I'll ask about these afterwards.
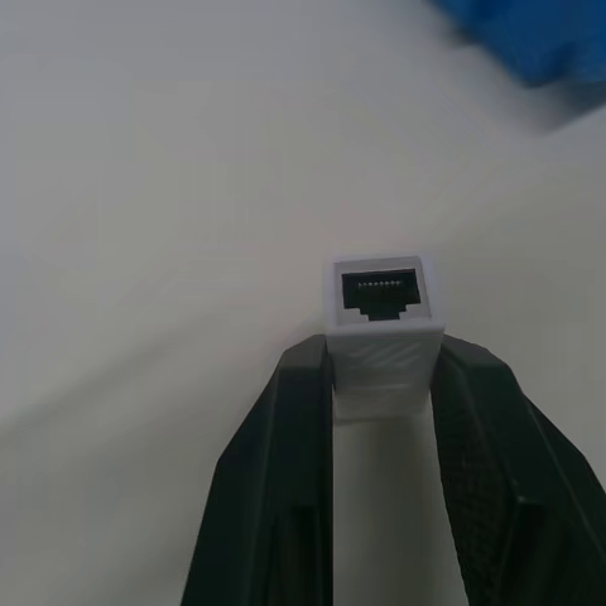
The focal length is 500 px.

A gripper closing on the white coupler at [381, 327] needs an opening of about 19 millimetres.
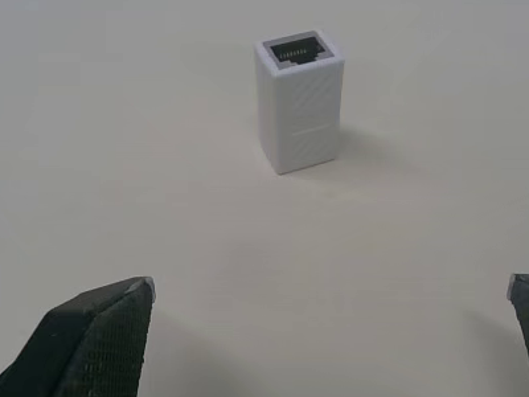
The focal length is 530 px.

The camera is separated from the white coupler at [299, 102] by 138 millimetres.
